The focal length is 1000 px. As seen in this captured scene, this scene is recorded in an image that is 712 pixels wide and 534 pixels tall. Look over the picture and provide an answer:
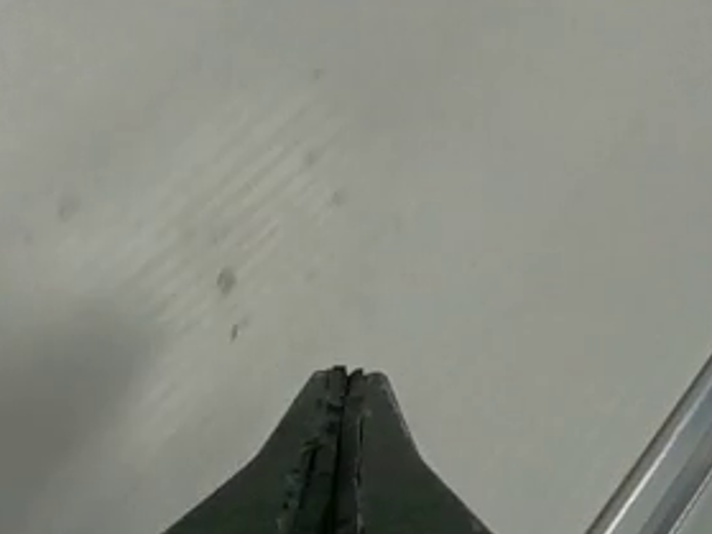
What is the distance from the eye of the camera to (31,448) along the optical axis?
19.8cm

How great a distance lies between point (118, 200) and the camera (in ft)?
0.670

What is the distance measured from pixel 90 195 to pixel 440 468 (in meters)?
0.102

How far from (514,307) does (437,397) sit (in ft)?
0.099

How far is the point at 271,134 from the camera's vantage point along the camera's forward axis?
21.9 cm

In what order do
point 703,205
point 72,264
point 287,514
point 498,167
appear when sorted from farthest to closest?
1. point 703,205
2. point 498,167
3. point 72,264
4. point 287,514

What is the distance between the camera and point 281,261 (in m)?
0.220

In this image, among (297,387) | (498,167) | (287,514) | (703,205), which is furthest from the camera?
(703,205)

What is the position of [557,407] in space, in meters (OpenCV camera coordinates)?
(0.051, 0.036, 0.253)

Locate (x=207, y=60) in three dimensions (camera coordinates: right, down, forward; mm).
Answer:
(-31, -44, 212)

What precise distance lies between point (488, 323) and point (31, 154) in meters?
0.112

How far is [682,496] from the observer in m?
0.270

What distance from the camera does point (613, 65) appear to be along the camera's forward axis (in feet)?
0.853

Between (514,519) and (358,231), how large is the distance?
0.272ft

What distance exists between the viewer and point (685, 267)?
272mm

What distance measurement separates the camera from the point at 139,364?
207mm

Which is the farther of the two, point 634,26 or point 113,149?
point 634,26

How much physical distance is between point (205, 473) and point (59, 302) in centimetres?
4.7

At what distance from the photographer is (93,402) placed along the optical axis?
0.203 metres

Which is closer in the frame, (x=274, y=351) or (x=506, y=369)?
(x=274, y=351)

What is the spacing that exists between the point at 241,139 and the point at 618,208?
10.6 cm

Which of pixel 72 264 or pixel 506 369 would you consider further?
pixel 506 369

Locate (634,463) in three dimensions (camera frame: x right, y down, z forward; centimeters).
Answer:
(7.4, 5.2, 26.4)
